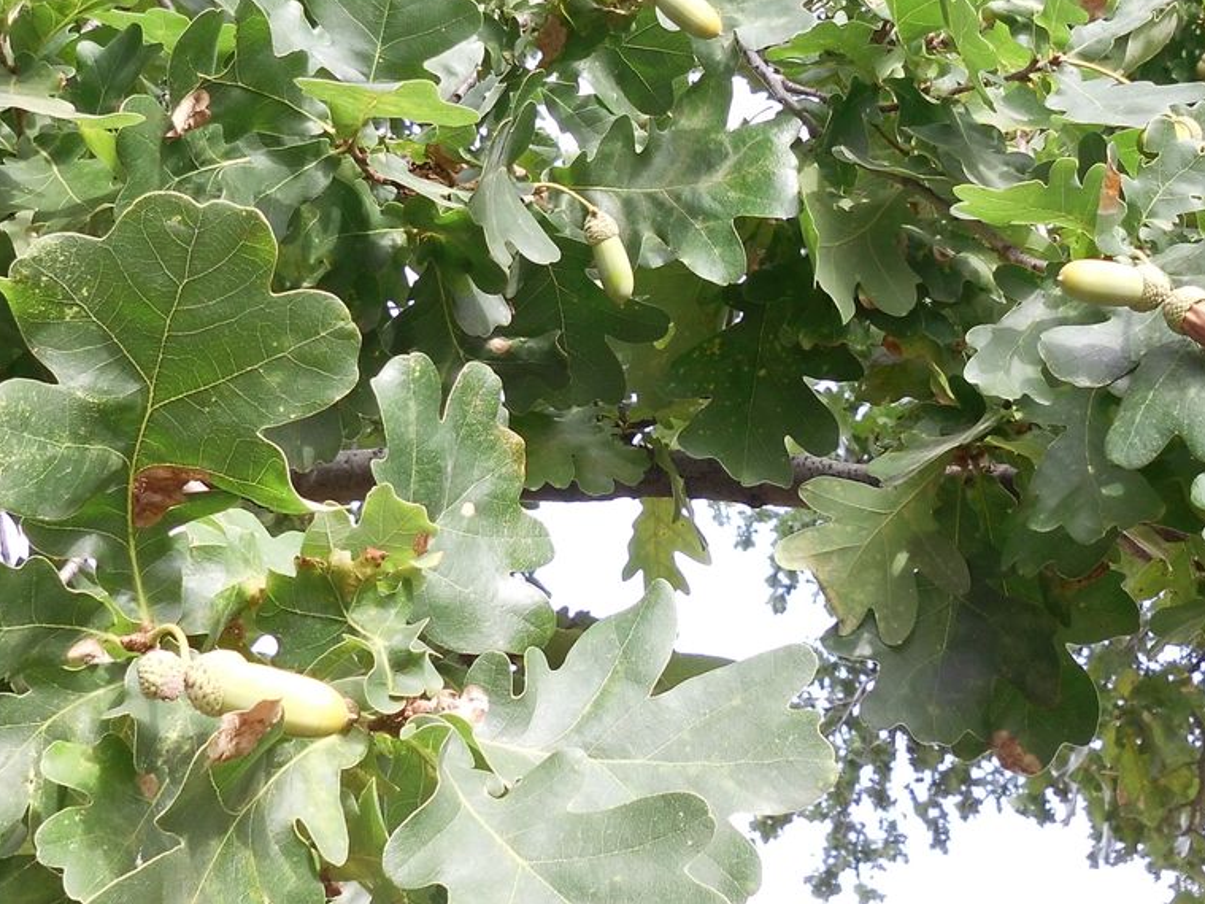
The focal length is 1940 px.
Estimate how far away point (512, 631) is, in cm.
37.8
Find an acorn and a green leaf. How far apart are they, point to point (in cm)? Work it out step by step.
Acorn: pixel (265, 687), depth ≈ 33.9 cm
Green leaf: pixel (159, 359), depth ≈ 36.8 cm
Gap across the image ≈ 6.1 cm
Depth gap = 36.8 − 33.9 = 2.9 cm
Distance = √(gap across the image² + depth gap²) = √(6.1² + 2.9²) = 6.8 cm
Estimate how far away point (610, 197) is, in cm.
48.8
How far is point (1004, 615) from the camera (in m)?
0.493
